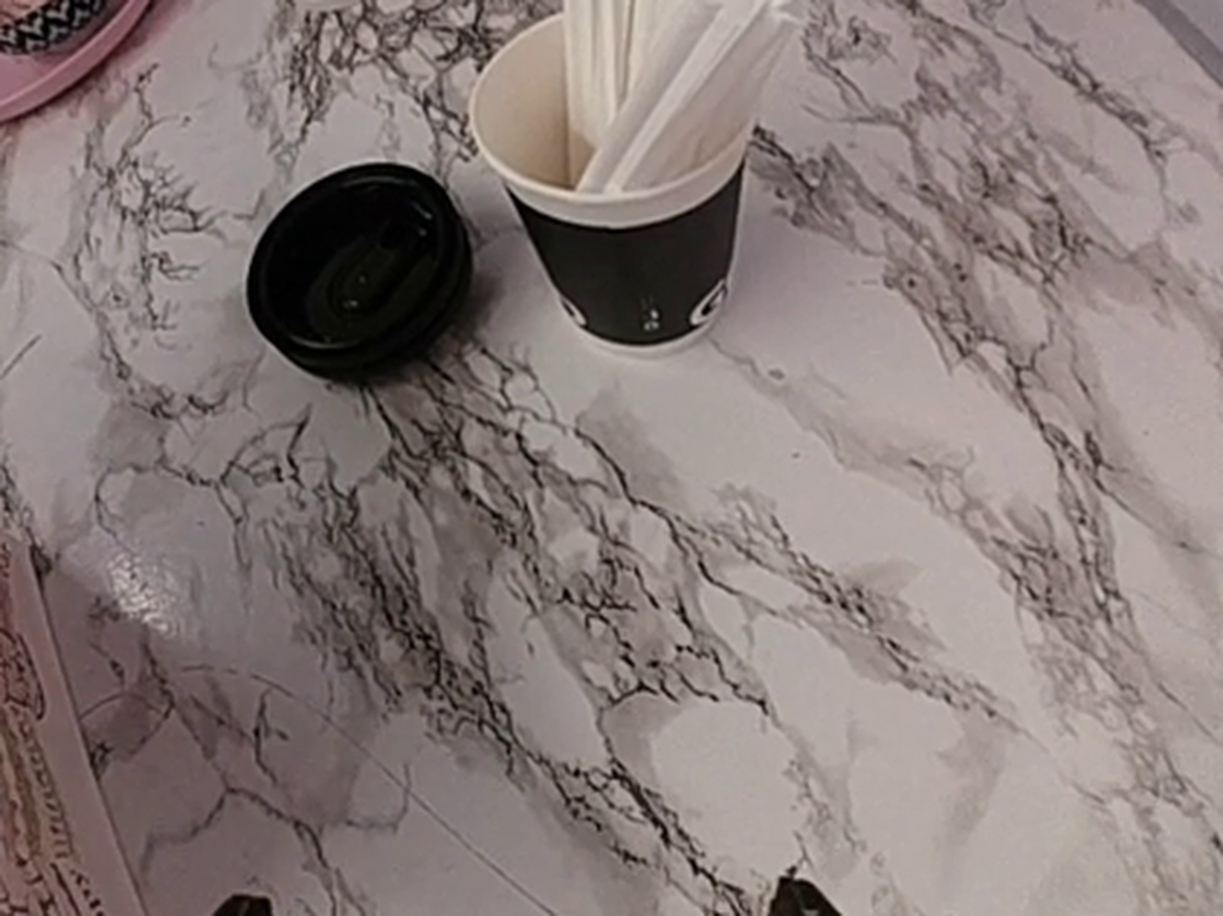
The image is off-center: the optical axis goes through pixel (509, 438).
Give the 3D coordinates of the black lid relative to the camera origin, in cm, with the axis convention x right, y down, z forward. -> -5.9, -7.0, 39.8
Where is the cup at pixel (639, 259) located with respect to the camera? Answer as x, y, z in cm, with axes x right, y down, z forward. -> 4.0, -5.6, 30.6
